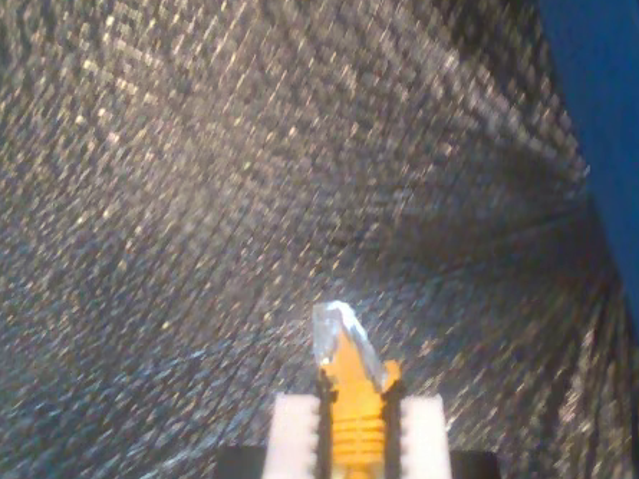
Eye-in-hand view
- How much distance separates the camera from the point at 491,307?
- Approximately 17.9 inches.
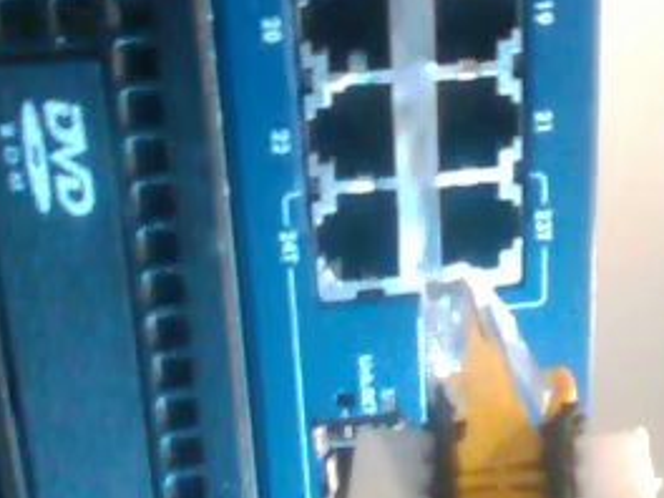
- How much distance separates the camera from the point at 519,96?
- Approximately 7.2 inches.
